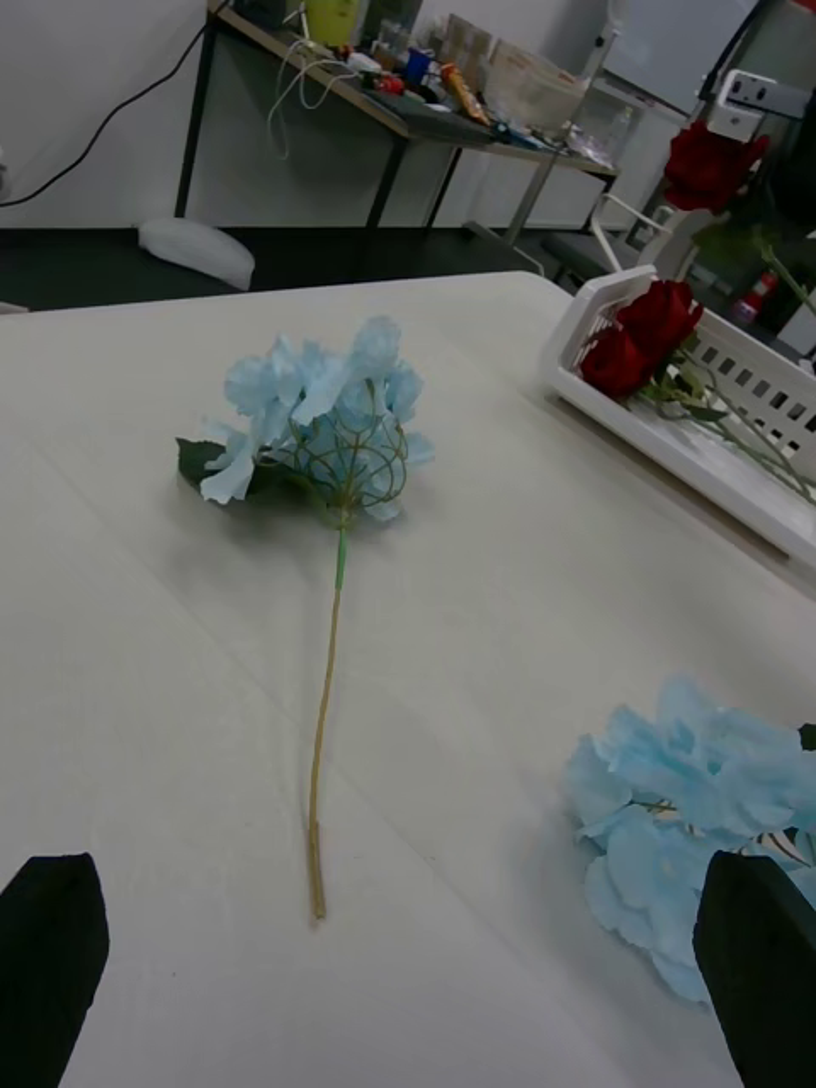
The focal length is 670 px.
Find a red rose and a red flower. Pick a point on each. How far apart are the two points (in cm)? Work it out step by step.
Red rose: at (663, 315), depth ~ 72.9 cm
Red flower: at (697, 167), depth ~ 56.6 cm
Offset across the image ~ 7.9 cm
Depth offset = 72.9 - 56.6 = 16.3 cm
Distance = sqrt(offset across the image**2 + depth offset**2) = sqrt(7.9**2 + 16.3**2) = 18.1 cm
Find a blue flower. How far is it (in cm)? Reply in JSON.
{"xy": [347, 432], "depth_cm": 38.8}
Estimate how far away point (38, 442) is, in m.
0.390
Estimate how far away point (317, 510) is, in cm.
44.2
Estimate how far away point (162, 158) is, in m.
2.098
